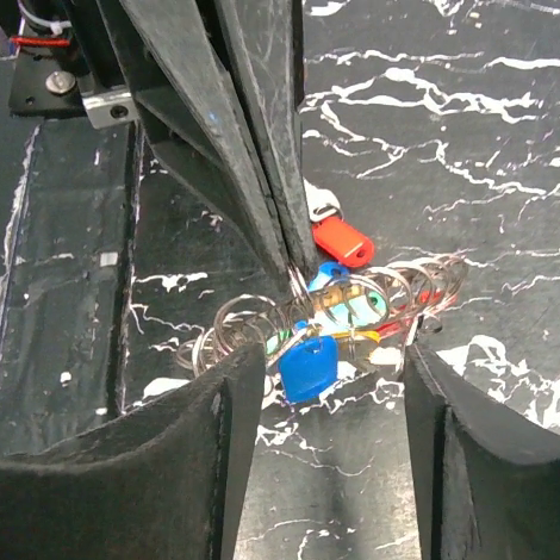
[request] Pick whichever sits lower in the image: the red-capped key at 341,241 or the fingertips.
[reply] The fingertips
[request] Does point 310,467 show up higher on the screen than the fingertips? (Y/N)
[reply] N
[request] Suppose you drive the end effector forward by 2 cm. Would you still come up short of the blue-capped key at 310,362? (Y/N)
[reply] N
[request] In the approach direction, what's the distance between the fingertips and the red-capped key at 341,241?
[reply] About 14.1 cm
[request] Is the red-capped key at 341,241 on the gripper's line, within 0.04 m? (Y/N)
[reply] N
